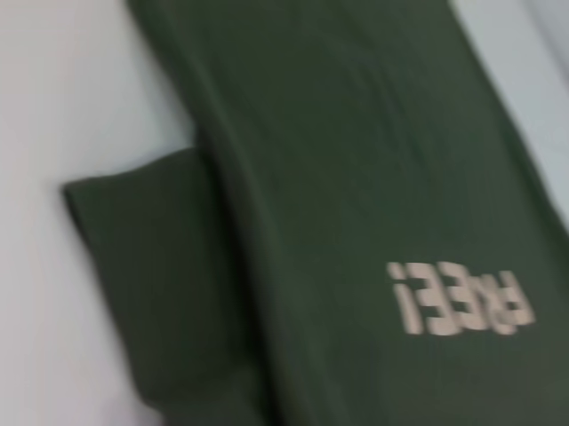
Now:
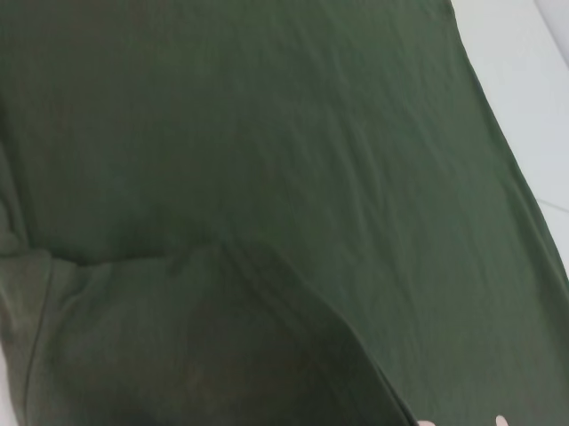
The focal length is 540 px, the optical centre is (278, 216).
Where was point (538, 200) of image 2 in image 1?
[521, 130]
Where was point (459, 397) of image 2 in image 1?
[474, 254]
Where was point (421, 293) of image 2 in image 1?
[444, 184]
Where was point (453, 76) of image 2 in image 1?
[452, 28]
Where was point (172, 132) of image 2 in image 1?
[274, 57]
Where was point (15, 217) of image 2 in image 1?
[204, 104]
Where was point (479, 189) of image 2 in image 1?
[478, 117]
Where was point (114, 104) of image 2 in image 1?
[238, 35]
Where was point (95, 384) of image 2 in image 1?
[264, 208]
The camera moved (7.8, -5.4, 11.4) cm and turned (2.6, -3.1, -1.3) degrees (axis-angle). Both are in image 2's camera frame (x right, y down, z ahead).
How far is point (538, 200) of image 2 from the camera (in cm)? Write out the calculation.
In image 1: (521, 130)
Lens distortion: small
Corrected for the turn = (521, 130) rotated by (-2.6, 3.1, 1.3) degrees = (557, 159)
Disparity in y = 159 − 200 = -41 px
Pixels from centre = 159 − 216 = -57 px
Depth = (focal length × move down − pixels from centre × move ahead) / disparity = (540 × (-5.4) − (-57) × 11.4) / (-41) = (-2916 − (-649.8)) / (-41) = -2266.2 / (-41) = 55.3 cm
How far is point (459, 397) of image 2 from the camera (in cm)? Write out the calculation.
In image 1: (474, 254)
Lens distortion: small
Corrected for the turn = (474, 254) rotated by (-2.6, 3.1, 1.3) degrees = (508, 285)
Disparity in y = 285 − 397 = -112 px
Pixels from centre = 285 − 216 = 69 px
Depth = (focal length × move down − pixels from centre × move ahead) / disparity = (540 × (-5.4) − 69 × 11.4) / (-112) = (-2916 − 786.6) / (-112) = -3702.6 / (-112) = 33.1 cm
